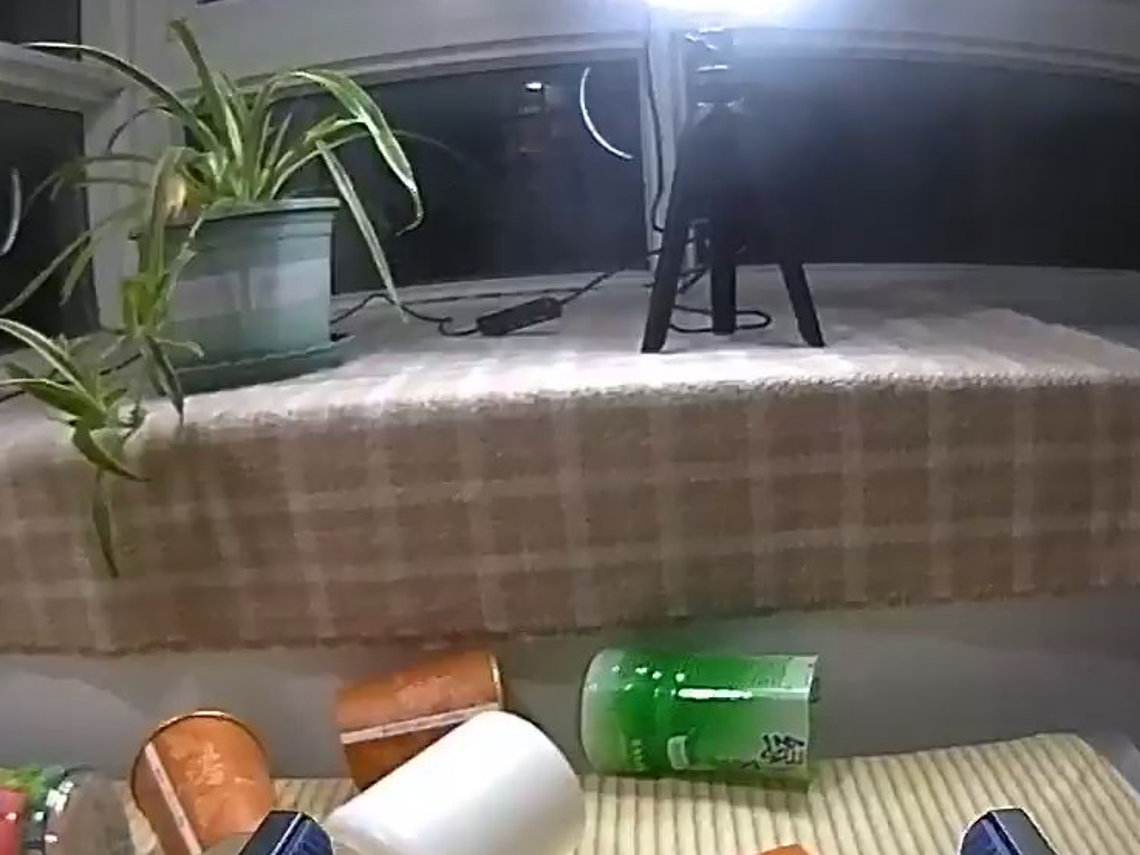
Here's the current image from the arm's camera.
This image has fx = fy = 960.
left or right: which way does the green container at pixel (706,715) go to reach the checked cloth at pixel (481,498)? left
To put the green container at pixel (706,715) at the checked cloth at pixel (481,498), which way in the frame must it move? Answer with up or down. up
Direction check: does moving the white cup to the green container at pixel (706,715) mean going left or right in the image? right
